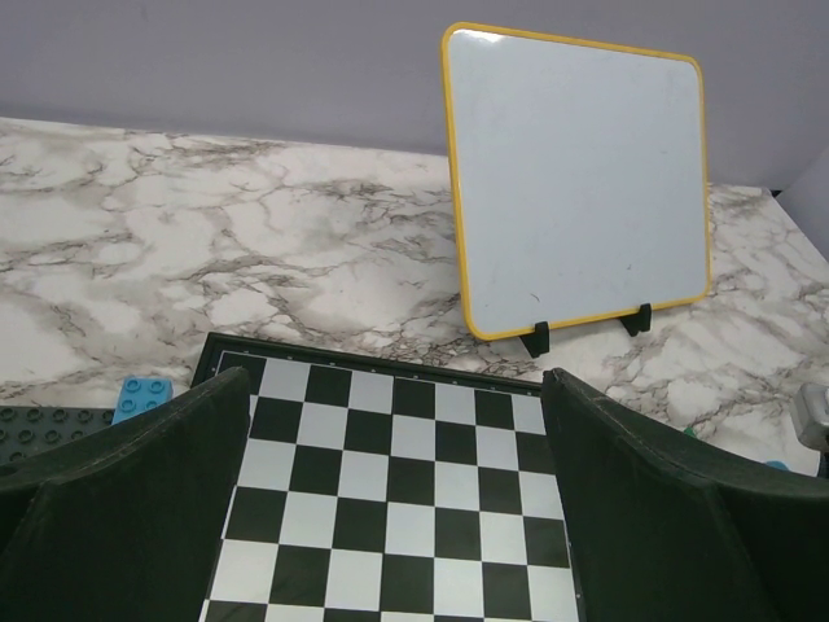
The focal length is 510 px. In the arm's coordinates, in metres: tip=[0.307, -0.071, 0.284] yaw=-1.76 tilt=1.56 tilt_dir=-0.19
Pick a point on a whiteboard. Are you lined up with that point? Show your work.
Whiteboard: pixel (579, 182)
Where the gripper would land, going straight down: (318, 574)
Offset right in the image ≈ 0.207 m
Offset up in the image ≈ 0.344 m
Image right, in the arm's axes = (cos(yaw), sin(yaw)) = (cos(-1.76), sin(-1.76)) = (-0.188, -0.982)
Image up, in the arm's axes = (-sin(yaw), cos(yaw)) = (0.982, -0.188)
Move = offset right × image right + offset up × image up = 0.207 × (-0.188, -0.982) + 0.344 × (0.982, -0.188) = (0.299, -0.268) m
Goal = tip + move = (0.307, -0.071) + (0.299, -0.268) = (0.606, -0.339) m
Distance to move = √(0.299² + (-0.268)²) = 0.402 m
Lined up (within 0.02 m)? 0.402 ≥ 0.02, so no
